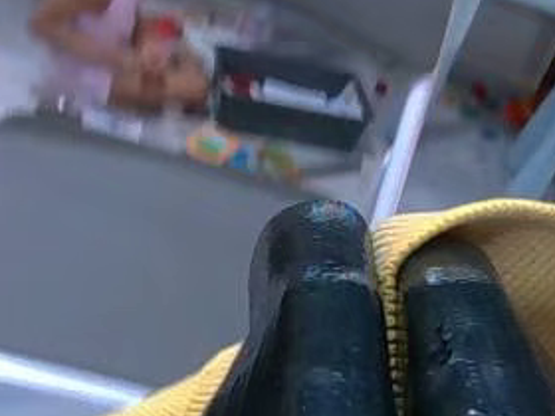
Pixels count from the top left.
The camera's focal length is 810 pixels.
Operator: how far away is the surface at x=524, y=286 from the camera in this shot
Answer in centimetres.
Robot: Estimated at 9.0 cm.
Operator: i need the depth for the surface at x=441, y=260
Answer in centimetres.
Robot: It's 8.0 cm away.
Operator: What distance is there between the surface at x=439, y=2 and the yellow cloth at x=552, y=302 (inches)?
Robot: It's about 27.7 in.
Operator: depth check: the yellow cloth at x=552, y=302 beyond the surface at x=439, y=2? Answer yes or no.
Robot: no
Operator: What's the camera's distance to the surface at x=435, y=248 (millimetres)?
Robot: 83 mm from the camera.
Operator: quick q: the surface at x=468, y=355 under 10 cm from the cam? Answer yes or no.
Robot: yes
